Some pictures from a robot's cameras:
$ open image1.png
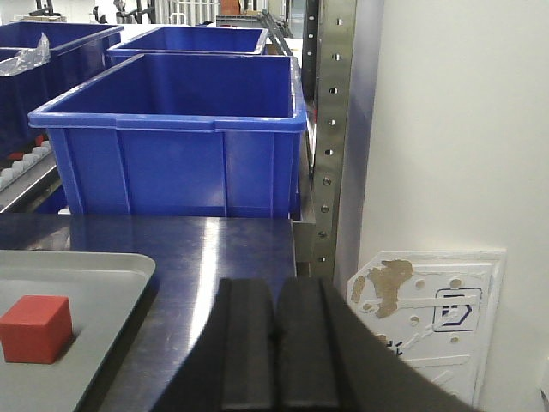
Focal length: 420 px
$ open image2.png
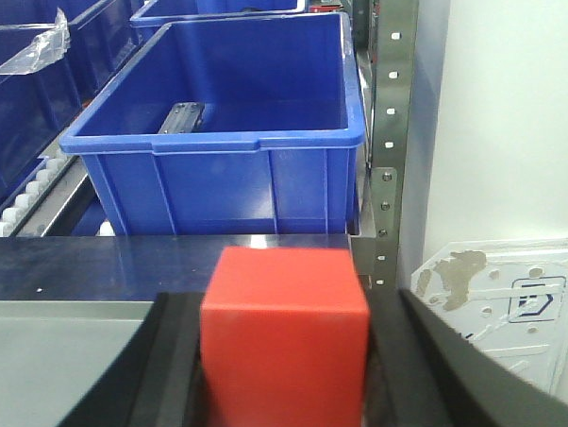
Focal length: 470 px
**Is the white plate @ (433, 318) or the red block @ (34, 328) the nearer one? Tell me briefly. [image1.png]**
The red block, it seems.

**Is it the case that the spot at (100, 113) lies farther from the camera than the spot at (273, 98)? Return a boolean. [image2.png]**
False

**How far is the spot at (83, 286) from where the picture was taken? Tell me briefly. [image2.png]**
The camera is 51.4cm from the spot at (83, 286).

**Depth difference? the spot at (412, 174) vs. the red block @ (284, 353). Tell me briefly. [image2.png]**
Roughly 75.2cm.

